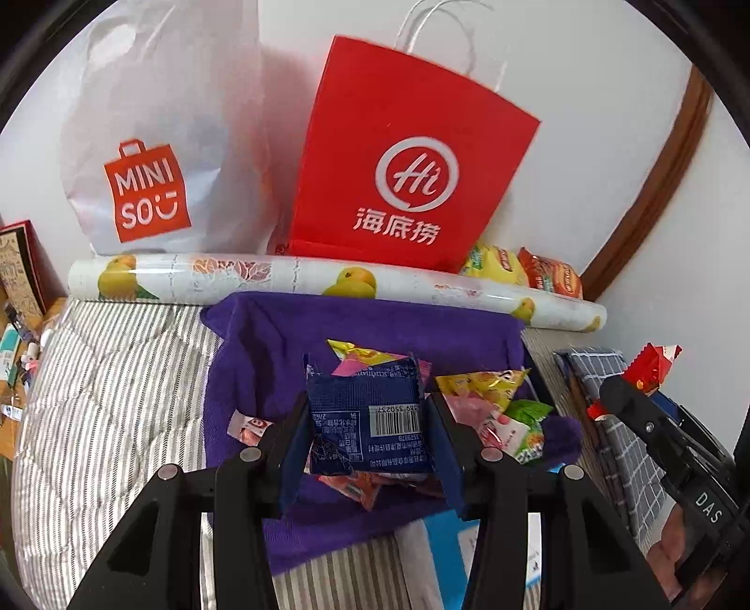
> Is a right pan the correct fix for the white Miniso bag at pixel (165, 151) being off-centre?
no
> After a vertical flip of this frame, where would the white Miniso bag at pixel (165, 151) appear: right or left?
left
